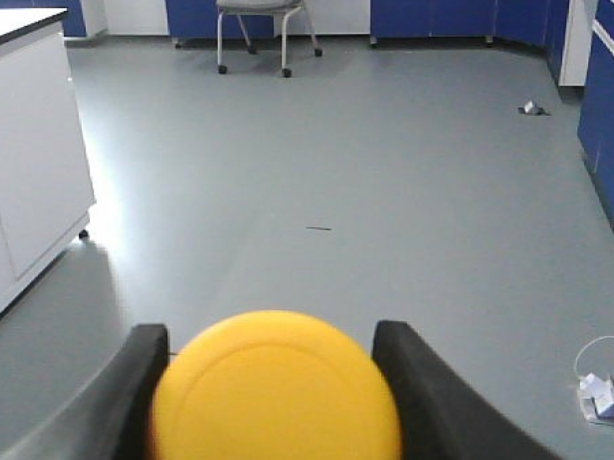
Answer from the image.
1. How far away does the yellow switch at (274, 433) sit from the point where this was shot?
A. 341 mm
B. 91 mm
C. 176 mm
B.
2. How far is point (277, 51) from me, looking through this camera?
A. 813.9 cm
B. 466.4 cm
B.
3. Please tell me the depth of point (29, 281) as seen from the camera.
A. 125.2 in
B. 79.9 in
B.
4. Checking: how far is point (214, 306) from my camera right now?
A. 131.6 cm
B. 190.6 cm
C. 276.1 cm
B.
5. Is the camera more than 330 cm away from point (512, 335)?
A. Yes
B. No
B.
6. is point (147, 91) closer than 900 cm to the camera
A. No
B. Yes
B.
